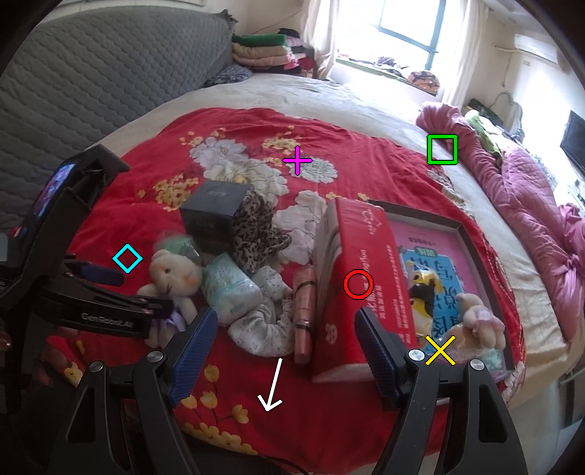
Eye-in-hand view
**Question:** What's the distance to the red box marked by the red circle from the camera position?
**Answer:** around 17.3 cm

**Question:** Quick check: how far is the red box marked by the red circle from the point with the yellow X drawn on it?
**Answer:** around 15.9 cm

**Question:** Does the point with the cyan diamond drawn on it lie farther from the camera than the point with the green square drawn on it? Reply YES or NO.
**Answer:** NO

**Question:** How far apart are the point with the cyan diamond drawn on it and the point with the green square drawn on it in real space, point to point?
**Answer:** around 112.5 cm

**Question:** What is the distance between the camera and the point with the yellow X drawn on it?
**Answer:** around 20.4 cm

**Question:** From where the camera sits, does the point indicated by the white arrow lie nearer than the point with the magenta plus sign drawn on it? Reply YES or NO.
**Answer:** YES

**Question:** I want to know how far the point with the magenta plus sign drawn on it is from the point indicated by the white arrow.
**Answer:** around 45.3 cm

